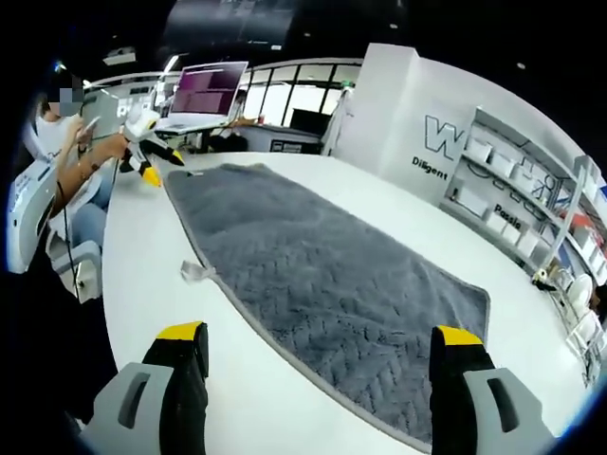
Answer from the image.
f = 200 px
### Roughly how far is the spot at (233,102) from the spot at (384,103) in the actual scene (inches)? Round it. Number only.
95

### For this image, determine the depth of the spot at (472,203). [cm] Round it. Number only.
173

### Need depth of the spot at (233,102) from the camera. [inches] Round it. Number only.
22

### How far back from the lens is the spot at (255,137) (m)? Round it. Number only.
2.26

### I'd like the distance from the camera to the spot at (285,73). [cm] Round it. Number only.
370

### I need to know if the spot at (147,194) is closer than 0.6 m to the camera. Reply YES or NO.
YES

